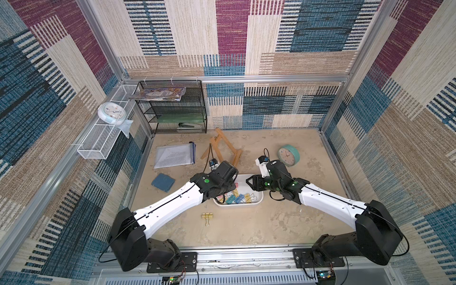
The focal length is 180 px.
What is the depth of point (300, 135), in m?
1.203
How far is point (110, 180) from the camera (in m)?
0.850
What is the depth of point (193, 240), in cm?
81.0
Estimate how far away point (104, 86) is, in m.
0.829
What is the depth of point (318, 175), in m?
1.007
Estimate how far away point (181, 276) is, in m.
0.717
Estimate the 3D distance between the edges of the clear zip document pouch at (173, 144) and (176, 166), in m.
0.168
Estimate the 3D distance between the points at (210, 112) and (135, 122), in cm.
45.7
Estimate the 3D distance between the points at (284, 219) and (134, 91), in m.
0.957
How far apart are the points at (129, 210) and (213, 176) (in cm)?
26.2
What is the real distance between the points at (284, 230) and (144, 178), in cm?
78.0
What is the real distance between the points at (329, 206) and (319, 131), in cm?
84.3
